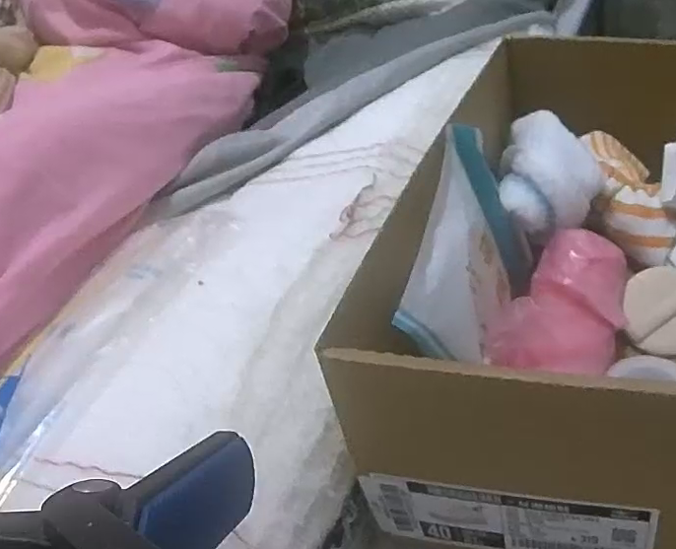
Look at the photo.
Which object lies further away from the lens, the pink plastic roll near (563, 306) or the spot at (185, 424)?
The pink plastic roll near (563, 306)
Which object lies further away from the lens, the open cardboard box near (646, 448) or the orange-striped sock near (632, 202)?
The orange-striped sock
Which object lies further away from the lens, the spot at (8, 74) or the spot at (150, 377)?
The spot at (8, 74)
